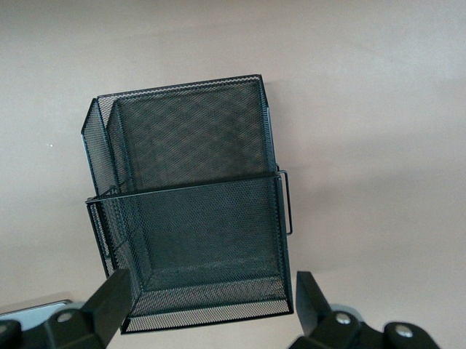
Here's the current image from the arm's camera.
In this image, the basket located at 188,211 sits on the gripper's left.
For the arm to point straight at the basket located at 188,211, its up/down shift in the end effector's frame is 1.8 in down.
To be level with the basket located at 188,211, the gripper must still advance 13.7 in.
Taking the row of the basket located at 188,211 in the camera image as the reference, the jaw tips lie below it.
